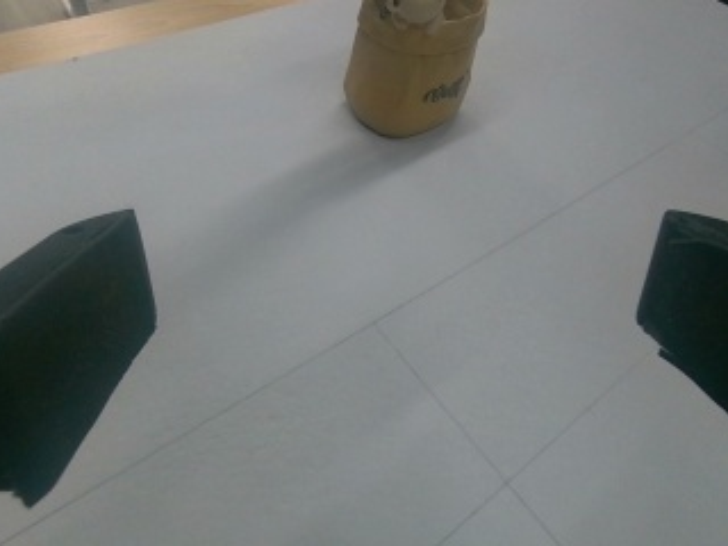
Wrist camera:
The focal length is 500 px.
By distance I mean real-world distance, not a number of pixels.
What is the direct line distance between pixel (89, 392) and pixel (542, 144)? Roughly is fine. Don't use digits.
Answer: thirty-four centimetres
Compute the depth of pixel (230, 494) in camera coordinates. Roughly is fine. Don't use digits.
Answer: nineteen centimetres
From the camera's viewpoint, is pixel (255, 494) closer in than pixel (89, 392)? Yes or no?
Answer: no
